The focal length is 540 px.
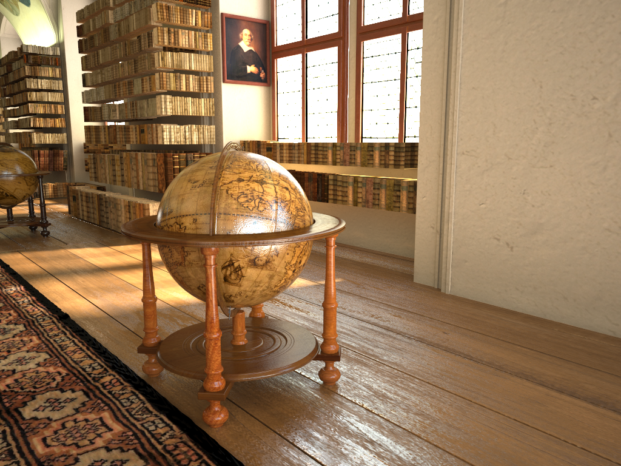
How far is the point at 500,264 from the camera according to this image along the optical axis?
473cm

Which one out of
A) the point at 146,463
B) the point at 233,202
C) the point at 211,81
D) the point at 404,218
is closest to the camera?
the point at 146,463

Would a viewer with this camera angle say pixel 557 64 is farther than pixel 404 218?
No

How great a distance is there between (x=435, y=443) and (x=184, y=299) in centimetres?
304

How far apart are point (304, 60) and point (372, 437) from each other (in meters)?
6.34

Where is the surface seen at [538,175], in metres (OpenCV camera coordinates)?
(1.85, -0.55, 4.37)

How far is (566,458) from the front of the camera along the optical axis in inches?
98.2

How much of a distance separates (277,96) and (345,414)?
21.6ft

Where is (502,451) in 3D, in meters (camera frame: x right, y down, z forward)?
(0.91, 0.98, 2.55)

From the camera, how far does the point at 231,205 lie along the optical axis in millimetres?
2714

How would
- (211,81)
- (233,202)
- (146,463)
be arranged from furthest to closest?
(211,81) > (233,202) > (146,463)

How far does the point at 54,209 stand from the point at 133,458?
10.6 m

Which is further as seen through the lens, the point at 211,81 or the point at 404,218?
the point at 211,81

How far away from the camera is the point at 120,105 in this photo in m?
9.05

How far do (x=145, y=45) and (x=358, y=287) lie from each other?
5.01 m

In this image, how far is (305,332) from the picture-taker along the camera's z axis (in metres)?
3.44

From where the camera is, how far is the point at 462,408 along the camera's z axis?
2.97 m

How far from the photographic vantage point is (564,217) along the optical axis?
4.24m

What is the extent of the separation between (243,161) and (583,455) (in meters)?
2.20

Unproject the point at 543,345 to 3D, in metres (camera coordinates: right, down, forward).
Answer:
(1.68, 0.73, 3.87)

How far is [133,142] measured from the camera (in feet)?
28.3

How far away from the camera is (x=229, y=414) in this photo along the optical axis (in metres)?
2.88

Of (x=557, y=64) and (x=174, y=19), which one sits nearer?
(x=557, y=64)
